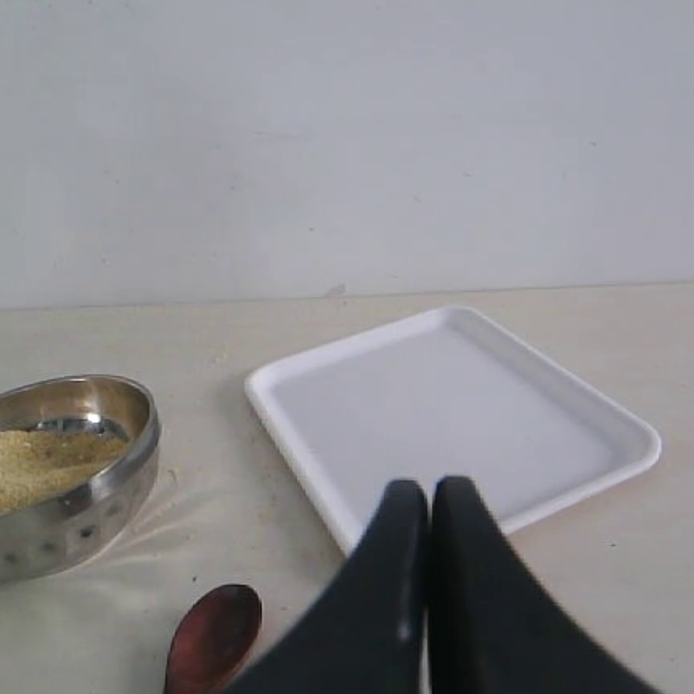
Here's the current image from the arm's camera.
From the fingertips, the distance to the white tray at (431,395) comes to forty-three centimetres.
For the jaws to reach the spoon, they need to travel ten centimetres to the left, twenty centimetres down and twenty centimetres forward.
For the fingertips to be even with the millet bowl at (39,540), the arm must advance twenty-four centimetres.
To line up with the millet bowl, the gripper must shift left.
